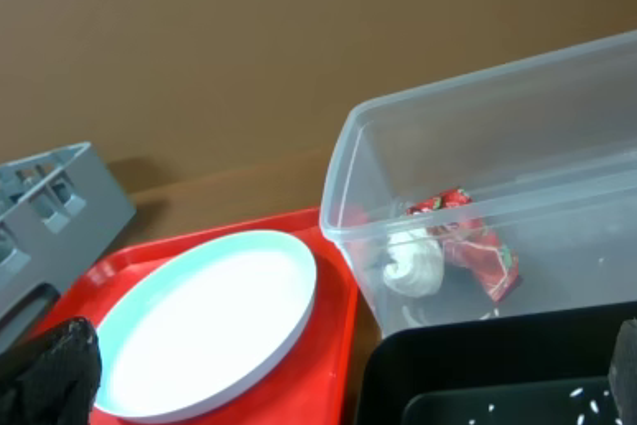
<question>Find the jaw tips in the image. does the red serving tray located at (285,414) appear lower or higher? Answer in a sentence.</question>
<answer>In the image, the red serving tray located at (285,414) appears lower than the jaw tips.</answer>
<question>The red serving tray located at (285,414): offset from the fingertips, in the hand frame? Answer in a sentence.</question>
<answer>Expressed in the hand's own frame, the displacement to the red serving tray located at (285,414) is 4.2 centimeters left, 20.3 centimeters down and 14.9 centimeters forward.</answer>
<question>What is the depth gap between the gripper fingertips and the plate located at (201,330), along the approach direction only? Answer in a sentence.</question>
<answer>The axial distance from the jaws to the plate located at (201,330) is 24.0 centimeters.</answer>
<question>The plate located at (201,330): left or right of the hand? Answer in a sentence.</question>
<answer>In the photo, the plate located at (201,330) is found to the left of the gripper.</answer>
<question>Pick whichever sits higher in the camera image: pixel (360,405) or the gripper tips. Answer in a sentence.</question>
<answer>In the camera image, the gripper tips appear higher than pixel (360,405).</answer>
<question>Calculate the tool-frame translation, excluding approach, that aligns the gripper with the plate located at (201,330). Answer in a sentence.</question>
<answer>Aligning the claw with the plate located at (201,330) in the gripper frame takes 11.9 centimeters left and 22.5 centimeters down.</answer>
